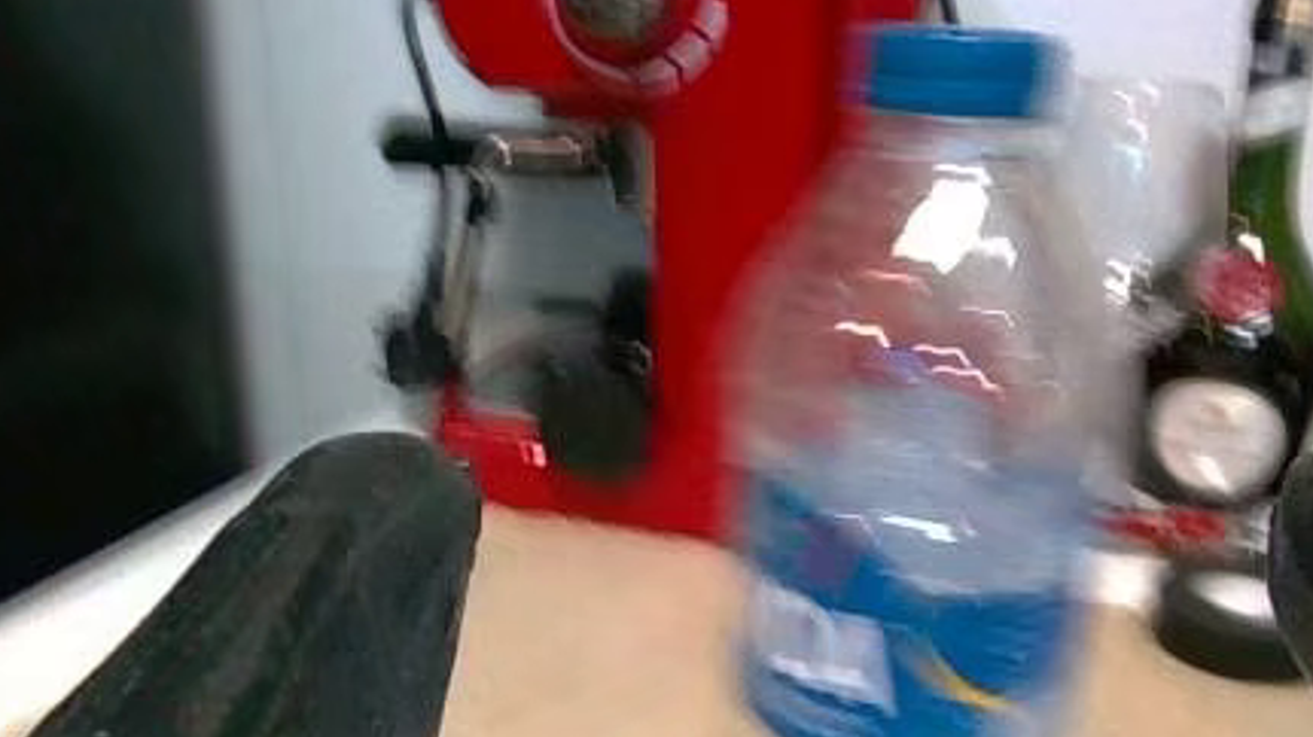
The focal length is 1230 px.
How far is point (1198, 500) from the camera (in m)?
0.559
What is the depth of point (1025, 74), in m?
0.186
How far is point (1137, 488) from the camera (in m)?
0.572
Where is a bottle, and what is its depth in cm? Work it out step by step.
Pixel: (912, 415)
Edge pixels: (749, 579), (1072, 587)
Apparent size = √((1072 - 749)² + (587 - 579)²) = 323 px
Physical size ≈ 5.1 cm
Depth = focal length · physical size / apparent size = 1230 · 5.1 / 323 = 19.4 cm
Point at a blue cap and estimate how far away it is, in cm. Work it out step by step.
Pixel: (924, 71)
Edge pixels: (870, 65), (1058, 79)
Apparent size = √((1058 - 870)² + (79 - 65)²) = 189 px
Physical size ≈ 3.0 cm
Depth = focal length · physical size / apparent size = 1230 · 3.0 / 189 = 19.5 cm
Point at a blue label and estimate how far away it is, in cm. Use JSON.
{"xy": [878, 674], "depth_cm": 18.7}
